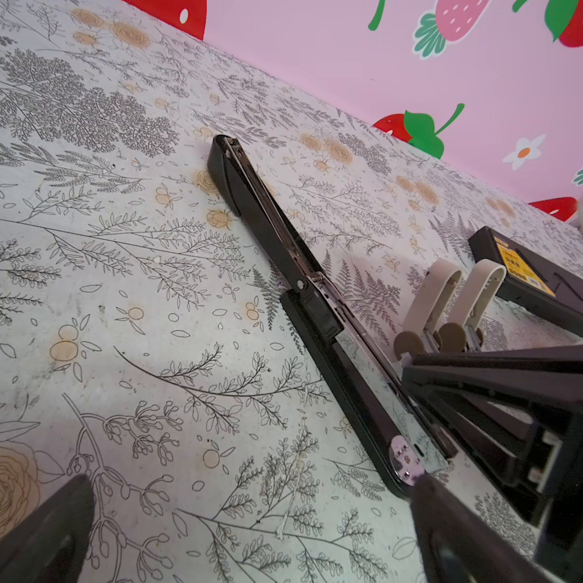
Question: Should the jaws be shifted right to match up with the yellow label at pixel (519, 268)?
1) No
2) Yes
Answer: 2)

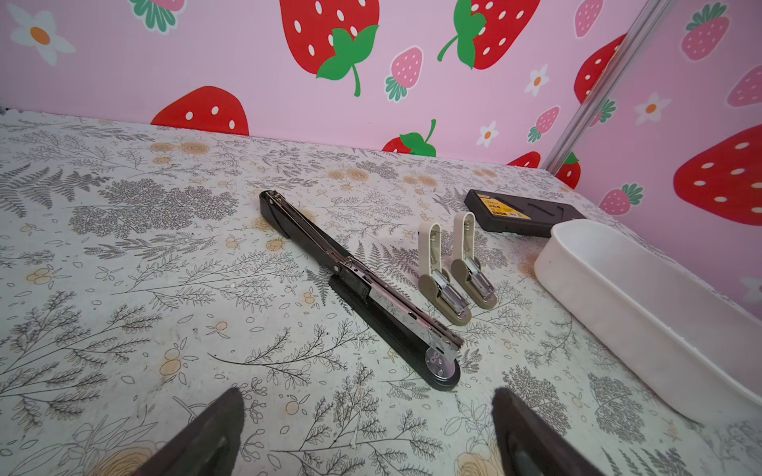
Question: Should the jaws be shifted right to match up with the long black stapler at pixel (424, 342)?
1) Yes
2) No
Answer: 1)

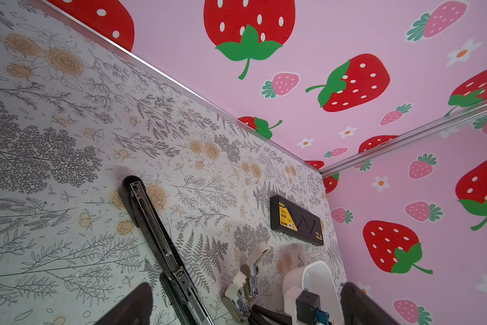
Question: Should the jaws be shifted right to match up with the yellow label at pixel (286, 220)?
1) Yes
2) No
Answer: 1)

